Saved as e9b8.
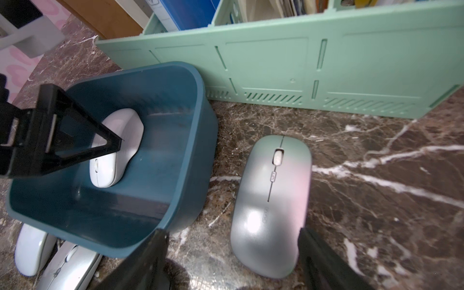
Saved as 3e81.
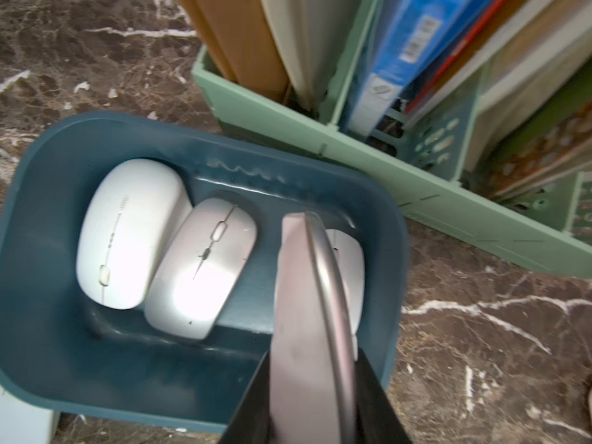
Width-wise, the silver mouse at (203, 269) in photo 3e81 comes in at 5.7 cm.
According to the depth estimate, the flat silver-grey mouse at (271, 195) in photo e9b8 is 13.2 cm from the camera.
